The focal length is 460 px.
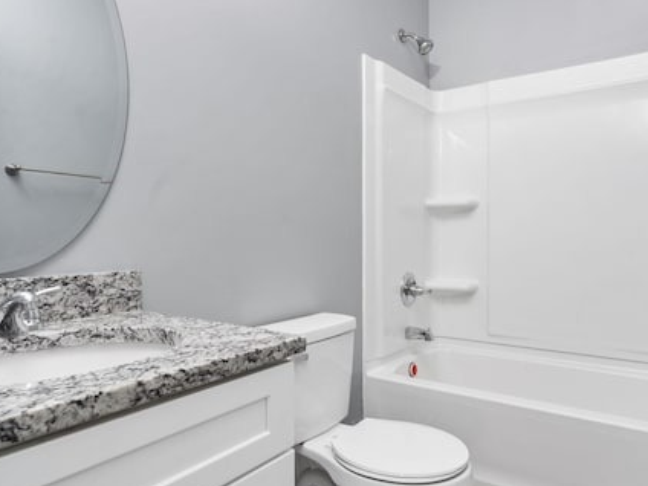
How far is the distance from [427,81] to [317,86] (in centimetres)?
107

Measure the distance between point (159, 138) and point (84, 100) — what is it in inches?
7.9

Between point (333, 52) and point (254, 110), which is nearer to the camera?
point (254, 110)

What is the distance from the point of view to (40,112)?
1.08 m

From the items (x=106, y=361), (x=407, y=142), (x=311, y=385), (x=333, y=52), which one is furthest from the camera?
(x=407, y=142)

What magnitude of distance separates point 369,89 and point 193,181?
1063 mm

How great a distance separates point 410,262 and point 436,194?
1.54 ft

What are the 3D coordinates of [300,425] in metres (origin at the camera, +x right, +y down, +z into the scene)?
(-0.07, 0.58, 1.45)

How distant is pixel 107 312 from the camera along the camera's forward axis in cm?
115

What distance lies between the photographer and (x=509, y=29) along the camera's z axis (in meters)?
2.36

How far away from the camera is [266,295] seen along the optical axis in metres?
1.61

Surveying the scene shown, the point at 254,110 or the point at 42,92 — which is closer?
the point at 42,92

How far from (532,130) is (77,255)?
2.06 metres

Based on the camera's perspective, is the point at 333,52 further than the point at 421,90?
No

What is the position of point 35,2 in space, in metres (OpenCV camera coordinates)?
(-0.65, -0.54, 1.07)

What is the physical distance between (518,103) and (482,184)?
0.44 m

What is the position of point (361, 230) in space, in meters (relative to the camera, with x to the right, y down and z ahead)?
(0.17, -0.06, 2.06)

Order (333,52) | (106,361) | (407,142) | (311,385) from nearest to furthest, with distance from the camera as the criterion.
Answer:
(106,361)
(311,385)
(333,52)
(407,142)

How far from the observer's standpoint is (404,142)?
230 centimetres

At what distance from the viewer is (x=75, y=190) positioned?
1130 millimetres

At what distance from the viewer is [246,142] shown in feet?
5.02

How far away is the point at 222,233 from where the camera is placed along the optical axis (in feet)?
4.78

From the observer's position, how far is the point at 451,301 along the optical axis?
97.6 inches
